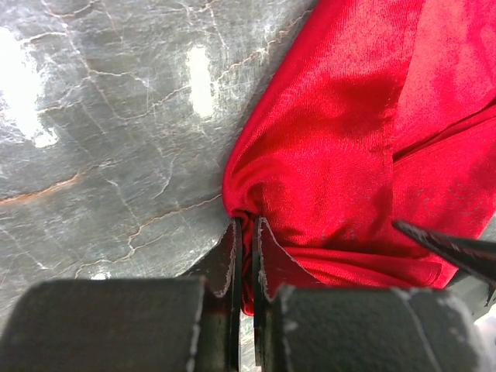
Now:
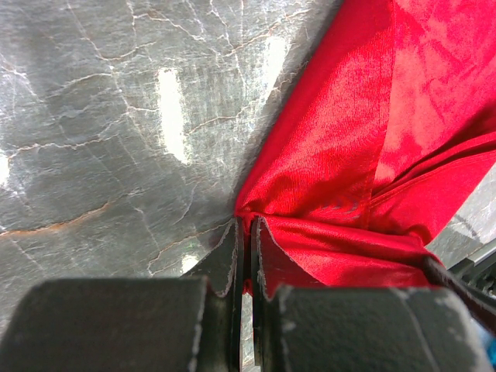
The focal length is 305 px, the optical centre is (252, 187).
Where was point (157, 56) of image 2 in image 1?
[117, 12]
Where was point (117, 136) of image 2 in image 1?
[80, 102]
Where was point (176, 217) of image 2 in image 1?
[155, 191]
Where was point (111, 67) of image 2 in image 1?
[64, 25]
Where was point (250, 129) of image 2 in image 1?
[234, 97]
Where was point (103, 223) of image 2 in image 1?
[75, 195]
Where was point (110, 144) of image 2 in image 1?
[73, 112]
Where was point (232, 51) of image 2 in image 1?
[206, 6]
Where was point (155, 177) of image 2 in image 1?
[127, 148]
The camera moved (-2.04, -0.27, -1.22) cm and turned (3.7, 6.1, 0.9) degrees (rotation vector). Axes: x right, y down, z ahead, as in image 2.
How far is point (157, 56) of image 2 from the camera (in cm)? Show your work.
Same point in image 1: (117, 12)
Lens distortion: small
Corrected for the turn = (117, 12) rotated by (-3.7, -6.1, -0.9) degrees = (79, 31)
Shift in x = 79 - 157 = -78 px
Pixels from centre = 79 - 252 = -173 px
Depth = (focal length * move right - pixels from centre * move ahead) / shift = (305 * (-2.04) - (-173) * (-1.22)) / (-78) = (-622.2 - 211.06) / (-78) = -833.26 / (-78) = 10.7 cm
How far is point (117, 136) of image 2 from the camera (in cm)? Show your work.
Same point in image 1: (80, 102)
Lens distortion: small
Corrected for the turn = (80, 102) rotated by (-3.7, -6.1, -0.9) degrees = (36, 121)
Shift in x = 36 - 117 = -81 px
Pixels from centre = 36 - 252 = -216 px
Depth = (focal length * move right - pixels from centre * move ahead) / shift = (305 * (-2.04) - (-216) * (-1.22)) / (-81) = (-622.2 - 263.52) / (-81) = -885.72 / (-81) = 10.9 cm
